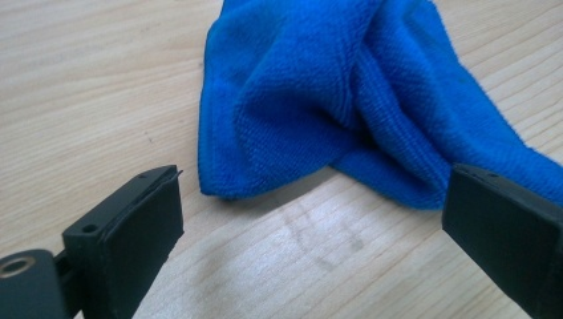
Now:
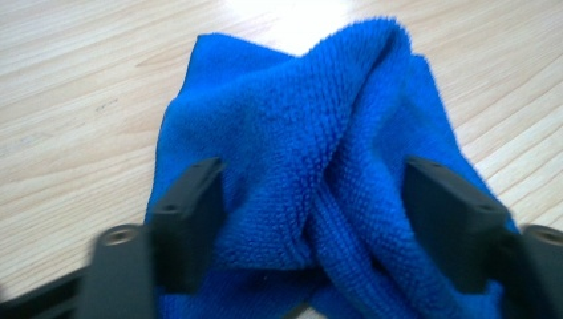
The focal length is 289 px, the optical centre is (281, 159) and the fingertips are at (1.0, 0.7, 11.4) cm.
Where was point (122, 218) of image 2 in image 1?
[173, 109]
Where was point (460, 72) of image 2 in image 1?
[462, 18]
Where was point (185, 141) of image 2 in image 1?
[234, 41]
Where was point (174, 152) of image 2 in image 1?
[223, 52]
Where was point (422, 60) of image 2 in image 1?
[431, 3]
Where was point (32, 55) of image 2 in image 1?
out of view
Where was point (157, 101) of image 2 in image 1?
[197, 27]
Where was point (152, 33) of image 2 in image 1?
out of view
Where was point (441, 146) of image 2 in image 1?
[446, 61]
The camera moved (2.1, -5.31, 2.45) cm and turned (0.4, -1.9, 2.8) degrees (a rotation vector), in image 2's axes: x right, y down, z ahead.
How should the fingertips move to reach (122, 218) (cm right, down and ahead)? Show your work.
Match in image 1: (173, 109)
Lens distortion: small
Without the rotation = (173, 109) rotated by (-0.4, 1.9, -2.8) degrees = (182, 117)
Disparity in y = 117 - 218 = -101 px
Pixels from centre = 117 - 159 = -42 px
Depth = (focal length × move down - pixels from centre × move ahead) / disparity = (289 × (-5.31) - (-42) × 2.45) / (-101) = (-1534.59 - (-102.9)) / (-101) = -1431.69 / (-101) = 14.2 cm
Right of the camera = (x - centre x) × depth / focal length = (122 - 281) × 14.2 / 289 = -7.8 cm
Down from the camera = (y - centre y) × depth / focal length = (218 - 159) × 14.2 / 289 = 2.9 cm
Offset = (right, down, depth) - fingertips = (-7.8, 2.9, 14.2) - (1.0, 0.7, 11.4) = (-8.8, 2.2, 2.8) cm
Would the fingertips close on that exact spot? no
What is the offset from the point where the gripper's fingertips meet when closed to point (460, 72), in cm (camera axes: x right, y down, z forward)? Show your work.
Match in image 1: (462, 18)
Lens distortion: small
Without the rotation = (462, 18) rotated by (-0.4, 1.9, -2.8) degrees = (468, 8)
Disparity in y = 8 - 72 = -64 px
Pixels from centre = 8 - 159 = -151 px
Depth = (focal length × move down - pixels from centre × move ahead) / disparity = (289 × (-5.31) - (-151) × 2.45) / (-64) = (-1534.59 - (-369.95)) / (-64) = -1164.64 / (-64) = 18.2 cm
Right of the camera = (x - centre x) × depth / focal length = (460 - 281) × 18.2 / 289 = 11.3 cm
Down from the camera = (y - centre y) × depth / focal length = (72 - 159) × 18.2 / 289 = -5.5 cm
Offset = (right, down, depth) - fingertips = (11.3, -5.5, 18.2) - (1.0, 0.7, 11.4) = (10.3, -6.2, 6.8) cm
Would the fingertips close on that exact spot? no
